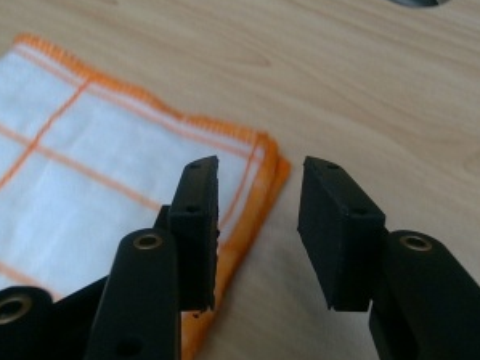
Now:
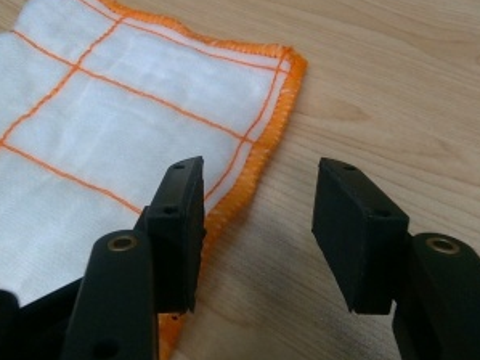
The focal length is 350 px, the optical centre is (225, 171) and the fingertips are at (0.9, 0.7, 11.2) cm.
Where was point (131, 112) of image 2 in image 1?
[94, 206]
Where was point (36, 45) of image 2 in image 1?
out of view
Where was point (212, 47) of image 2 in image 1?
[184, 123]
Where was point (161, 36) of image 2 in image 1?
[129, 107]
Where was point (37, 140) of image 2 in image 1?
out of view
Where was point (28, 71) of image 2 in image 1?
out of view
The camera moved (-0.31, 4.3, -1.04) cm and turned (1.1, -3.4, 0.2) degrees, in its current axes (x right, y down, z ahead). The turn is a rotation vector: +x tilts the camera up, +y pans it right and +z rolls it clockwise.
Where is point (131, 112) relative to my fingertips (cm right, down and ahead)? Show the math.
Same point in image 1: (94, 206)
Lens distortion: small
Corrected for the turn = (94, 206) rotated by (-1.1, 3.4, -0.2) degrees = (117, 212)
Disparity in y = 212 - 112 = 100 px
Pixels from centre = 212 - 171 = 41 px
Depth = (focal length * move down - pixels from centre * move ahead) / disparity = (350 * 4.3 - 41 * (-1.04)) / 100 = (1505 - (-42.64)) / 100 = 1547.64 / 100 = 15.5 cm
Right of the camera = (x - centre x) * depth / focal length = (131 - 225) * 15.5 / 350 = -4.2 cm
Down from the camera = (y - centre y) * depth / focal length = (112 - 171) * 15.5 / 350 = -2.6 cm
From the fingertips = (right, down, depth) - fingertips = (-4.2, -2.6, 15.5) - (0.9, 0.7, 11.2) = (-5.1, -3.3, 4.3) cm
Between the fingers? no
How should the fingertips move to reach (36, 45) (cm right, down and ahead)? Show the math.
Same point in image 1: out of view, so can't triangulate
Depth ~ 18.1 cm
Right of the camera ~ -9.9 cm
Down from the camera ~ -6.6 cm
From the fingertips = (right, down, depth) - fingertips = (-9.9, -6.6, 18.1) - (0.9, 0.7, 11.2) = (-10.8, -7.3, 6.9) cm
Between the fingers? no
